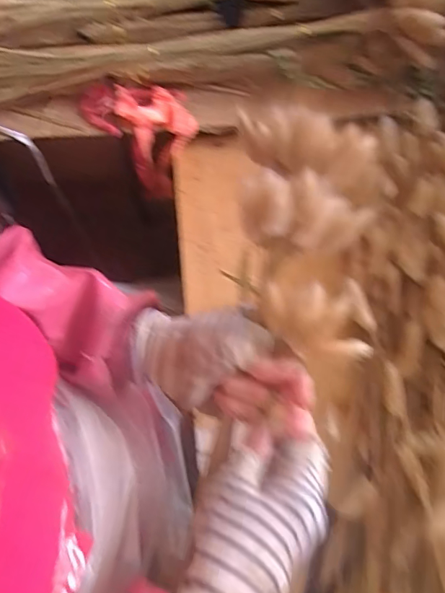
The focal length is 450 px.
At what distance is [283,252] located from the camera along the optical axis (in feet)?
1.085

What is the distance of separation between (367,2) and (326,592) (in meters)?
0.582

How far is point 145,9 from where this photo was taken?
0.476 meters

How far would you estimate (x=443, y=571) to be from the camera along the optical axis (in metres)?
0.317

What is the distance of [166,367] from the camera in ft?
1.090

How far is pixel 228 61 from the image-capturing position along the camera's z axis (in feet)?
1.620

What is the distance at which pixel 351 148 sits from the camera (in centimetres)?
29.5

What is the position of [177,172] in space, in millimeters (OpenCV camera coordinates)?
(-52, -145, 515)

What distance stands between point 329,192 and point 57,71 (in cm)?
34.6

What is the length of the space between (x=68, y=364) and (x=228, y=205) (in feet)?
0.830

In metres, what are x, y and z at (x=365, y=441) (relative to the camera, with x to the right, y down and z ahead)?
(0.126, 0.126, 0.406)

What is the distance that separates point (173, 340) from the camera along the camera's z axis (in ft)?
1.075

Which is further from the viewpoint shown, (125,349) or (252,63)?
(252,63)

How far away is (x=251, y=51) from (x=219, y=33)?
0.050m

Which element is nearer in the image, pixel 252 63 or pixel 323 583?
pixel 323 583

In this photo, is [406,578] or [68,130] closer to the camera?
[406,578]

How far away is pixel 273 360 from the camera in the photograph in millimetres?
313

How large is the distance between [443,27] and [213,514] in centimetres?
47.8

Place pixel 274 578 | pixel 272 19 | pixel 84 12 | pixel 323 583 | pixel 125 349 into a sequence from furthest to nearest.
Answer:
pixel 272 19 → pixel 84 12 → pixel 323 583 → pixel 125 349 → pixel 274 578

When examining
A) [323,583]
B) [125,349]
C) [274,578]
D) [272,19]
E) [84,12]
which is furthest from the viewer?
[272,19]

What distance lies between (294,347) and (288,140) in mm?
145

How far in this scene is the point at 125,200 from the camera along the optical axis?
0.700m

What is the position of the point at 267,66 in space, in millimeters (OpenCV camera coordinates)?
(53, -275, 519)
